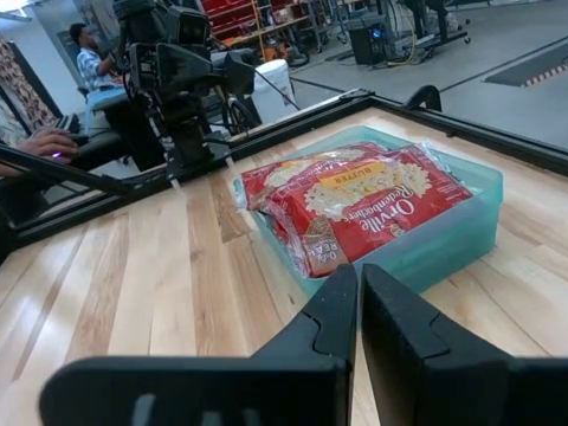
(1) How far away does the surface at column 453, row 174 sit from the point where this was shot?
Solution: 0.343 meters
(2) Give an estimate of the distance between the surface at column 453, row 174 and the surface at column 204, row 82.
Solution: 0.385 meters
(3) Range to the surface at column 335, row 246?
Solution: 0.283 meters
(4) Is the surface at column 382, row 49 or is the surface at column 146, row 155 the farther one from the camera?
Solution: The surface at column 382, row 49
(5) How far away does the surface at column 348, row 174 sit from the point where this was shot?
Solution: 0.353 meters
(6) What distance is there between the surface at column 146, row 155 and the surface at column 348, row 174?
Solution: 0.879 meters
